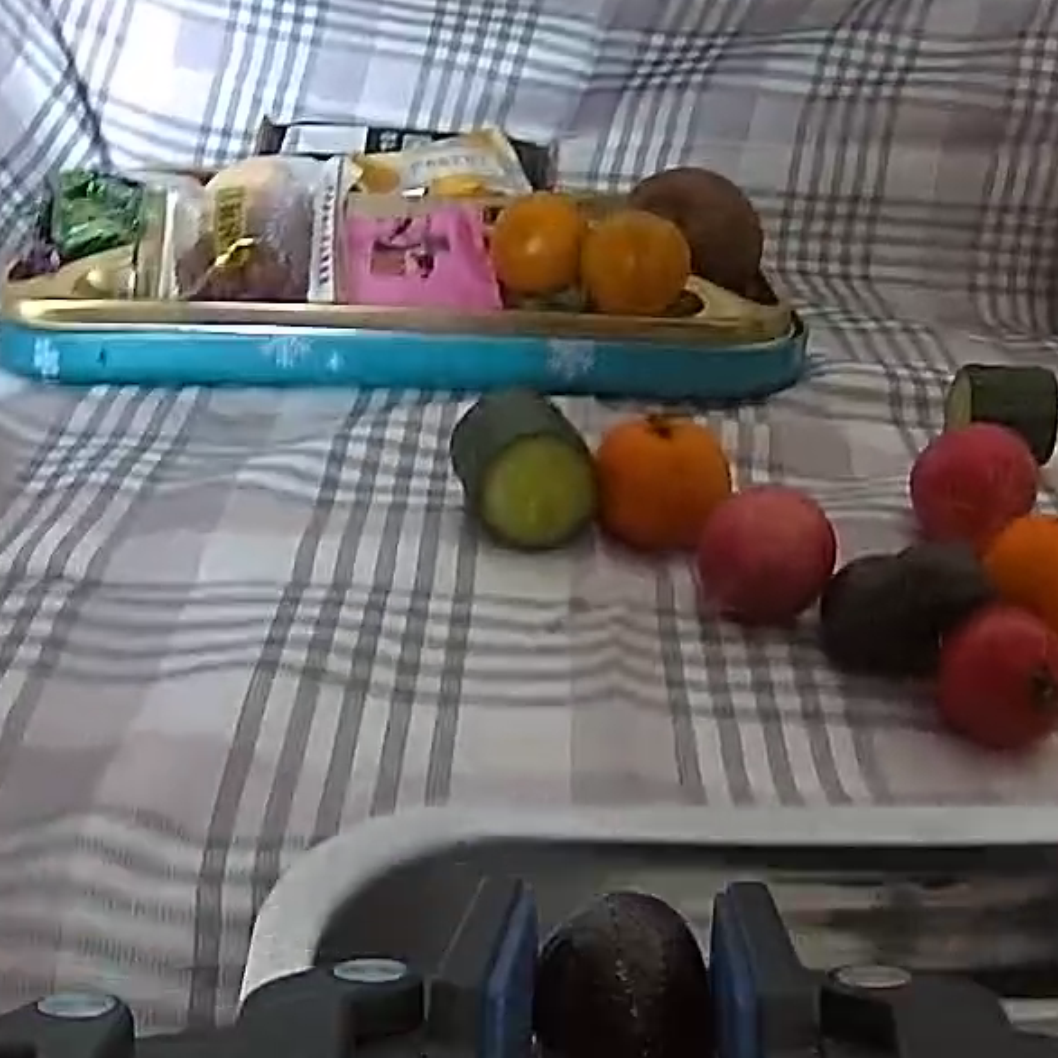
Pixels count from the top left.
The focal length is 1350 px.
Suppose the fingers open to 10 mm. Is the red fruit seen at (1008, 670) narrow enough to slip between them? no
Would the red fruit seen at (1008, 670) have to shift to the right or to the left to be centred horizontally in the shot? left
